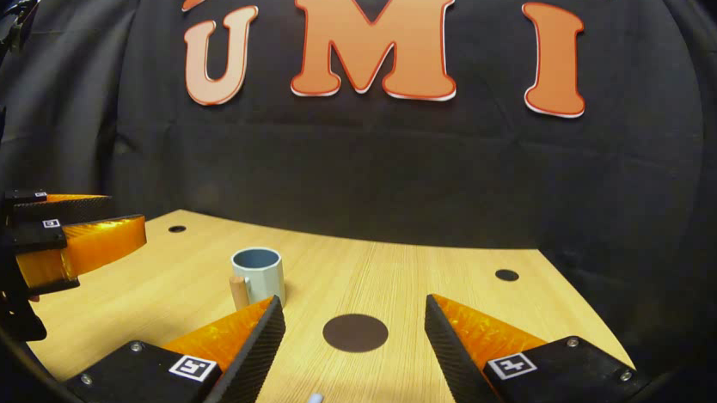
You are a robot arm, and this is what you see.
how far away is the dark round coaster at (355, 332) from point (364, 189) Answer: Roughly 320 mm.
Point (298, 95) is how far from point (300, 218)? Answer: Roughly 301 mm.
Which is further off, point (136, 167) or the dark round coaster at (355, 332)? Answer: Point (136, 167).
